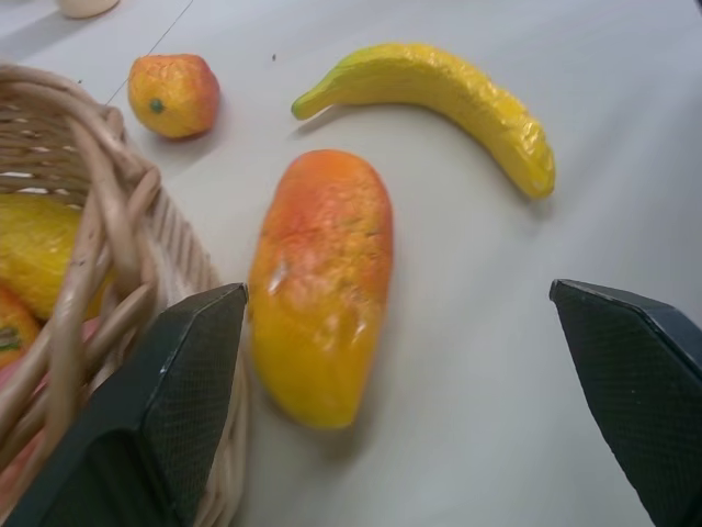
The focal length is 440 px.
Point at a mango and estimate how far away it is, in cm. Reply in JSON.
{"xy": [321, 286], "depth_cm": 14.3}
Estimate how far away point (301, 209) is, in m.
0.165
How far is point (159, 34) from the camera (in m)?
0.389
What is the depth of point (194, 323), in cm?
7.3
